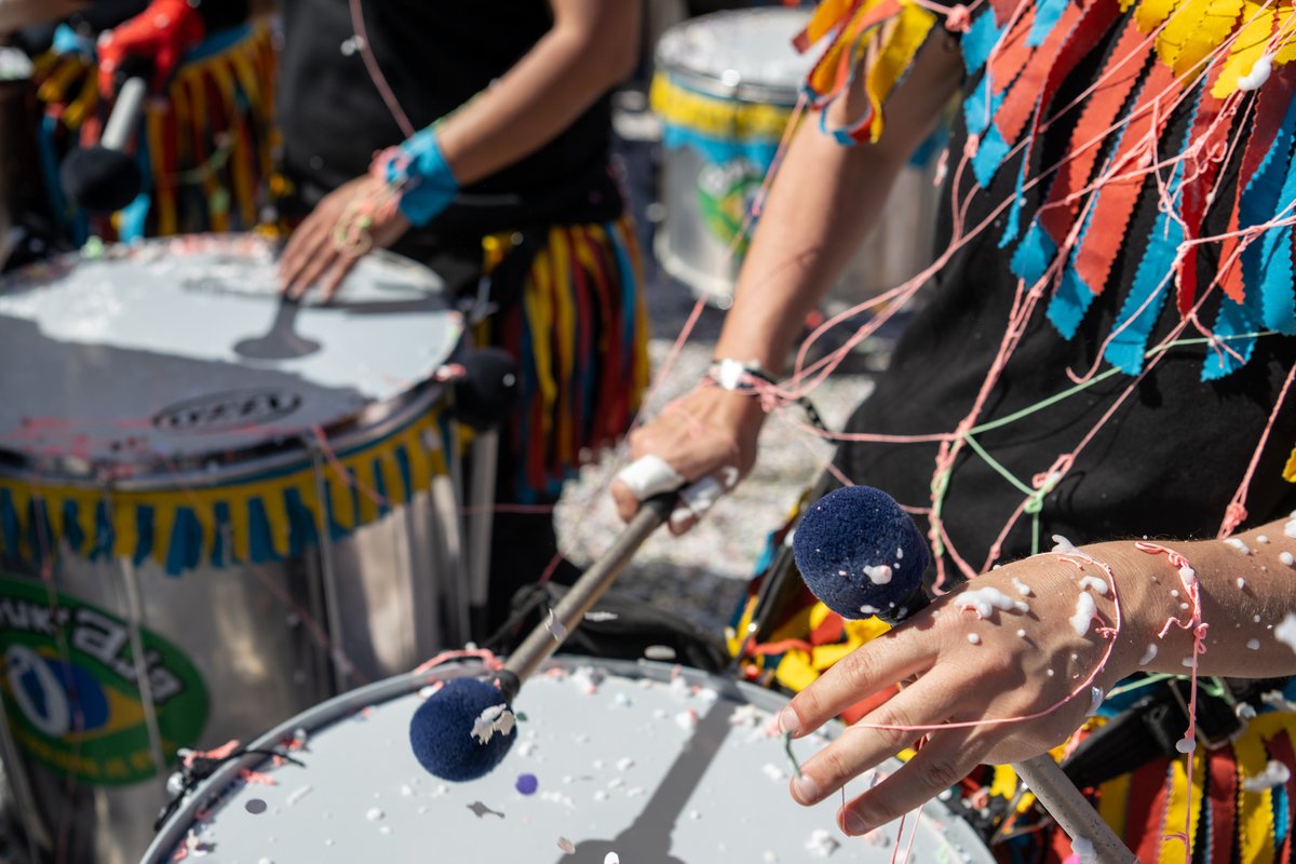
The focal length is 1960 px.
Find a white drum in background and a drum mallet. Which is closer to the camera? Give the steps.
White drum in background: at (740, 145), depth ~ 274.4 cm
Drum mallet: at (485, 705), depth ~ 105.3 cm
Compare the depths: 105.3 < 274.4
Answer: drum mallet
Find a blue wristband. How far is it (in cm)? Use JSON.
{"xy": [422, 179], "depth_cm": 163.7}
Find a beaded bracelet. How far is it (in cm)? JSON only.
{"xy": [754, 383], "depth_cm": 125.0}
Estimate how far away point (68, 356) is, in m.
1.54
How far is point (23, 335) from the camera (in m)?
1.58
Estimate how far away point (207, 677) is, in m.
1.44
